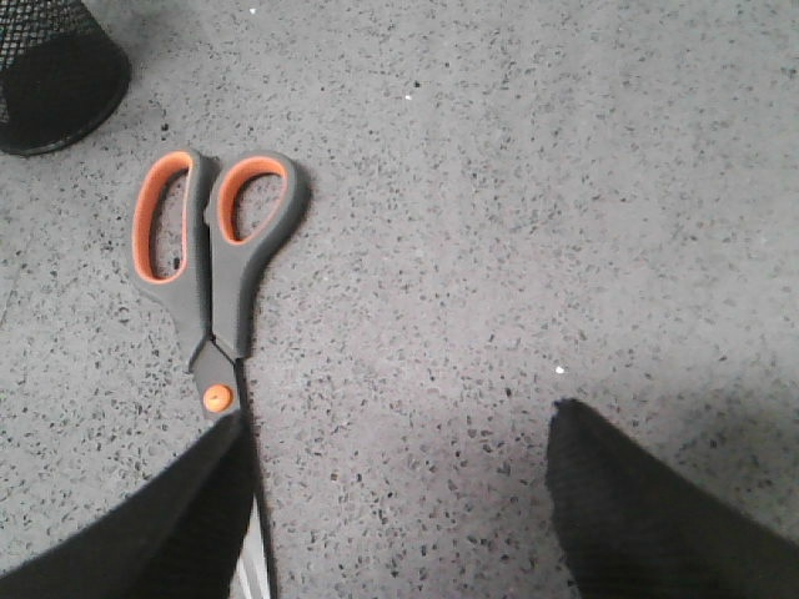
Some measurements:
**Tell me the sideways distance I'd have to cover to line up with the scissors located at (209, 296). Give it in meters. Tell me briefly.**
Approximately 0.077 m left.

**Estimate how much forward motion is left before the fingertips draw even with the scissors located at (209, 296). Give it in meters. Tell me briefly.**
0.132 m from the fingertips.

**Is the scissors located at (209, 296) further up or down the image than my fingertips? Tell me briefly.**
The scissors located at (209, 296) is further up in the image.

